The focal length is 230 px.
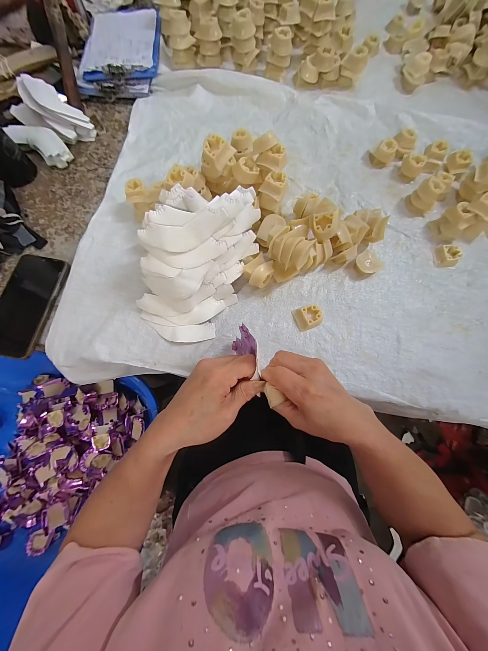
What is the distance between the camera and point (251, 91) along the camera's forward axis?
0.463 metres

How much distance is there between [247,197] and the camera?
1.008 feet

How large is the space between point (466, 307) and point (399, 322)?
0.121 meters

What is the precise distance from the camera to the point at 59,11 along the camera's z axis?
429mm

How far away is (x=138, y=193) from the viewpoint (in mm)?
374

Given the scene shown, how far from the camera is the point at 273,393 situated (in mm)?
233

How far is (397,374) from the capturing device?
35.2 centimetres

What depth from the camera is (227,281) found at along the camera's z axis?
34.6cm

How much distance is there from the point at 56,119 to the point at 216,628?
28.66 inches

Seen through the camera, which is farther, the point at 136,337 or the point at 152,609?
the point at 136,337

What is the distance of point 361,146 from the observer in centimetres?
46.3

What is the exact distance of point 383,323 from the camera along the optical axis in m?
0.372

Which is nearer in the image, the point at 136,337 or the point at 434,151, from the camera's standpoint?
the point at 136,337

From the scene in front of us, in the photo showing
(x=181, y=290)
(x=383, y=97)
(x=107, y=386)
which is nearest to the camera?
(x=181, y=290)

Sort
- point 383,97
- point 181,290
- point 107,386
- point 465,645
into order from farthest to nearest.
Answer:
point 383,97, point 107,386, point 181,290, point 465,645

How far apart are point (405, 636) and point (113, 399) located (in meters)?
0.490

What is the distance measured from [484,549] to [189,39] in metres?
0.895

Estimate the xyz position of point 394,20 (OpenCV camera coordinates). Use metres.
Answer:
(0.371, -0.753, 0.557)

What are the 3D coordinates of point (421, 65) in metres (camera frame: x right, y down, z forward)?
(0.383, -0.563, 0.487)

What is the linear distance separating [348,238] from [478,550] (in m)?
0.392

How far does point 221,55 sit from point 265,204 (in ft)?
1.374

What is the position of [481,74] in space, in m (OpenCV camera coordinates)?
(0.533, -0.562, 0.504)

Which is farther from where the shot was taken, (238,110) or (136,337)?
(238,110)
